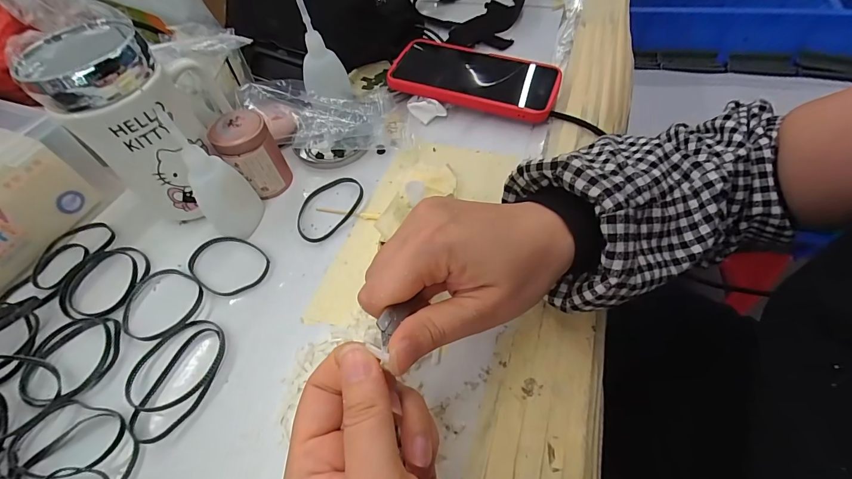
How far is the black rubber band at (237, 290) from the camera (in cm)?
29.8
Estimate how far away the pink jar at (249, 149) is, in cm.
32.4
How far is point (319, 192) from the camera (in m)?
0.32
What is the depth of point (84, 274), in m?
0.29
